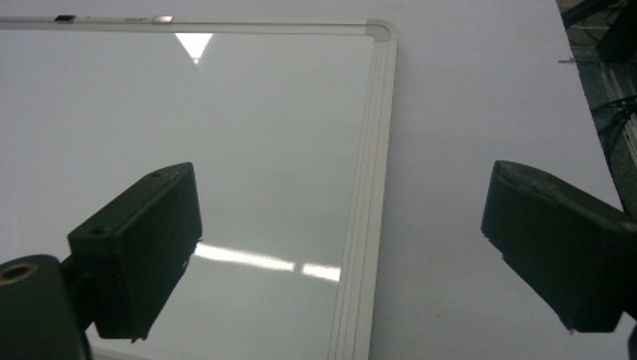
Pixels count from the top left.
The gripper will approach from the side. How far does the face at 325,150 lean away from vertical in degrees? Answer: 89°.
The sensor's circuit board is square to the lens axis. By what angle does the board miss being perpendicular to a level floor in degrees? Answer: 58°.
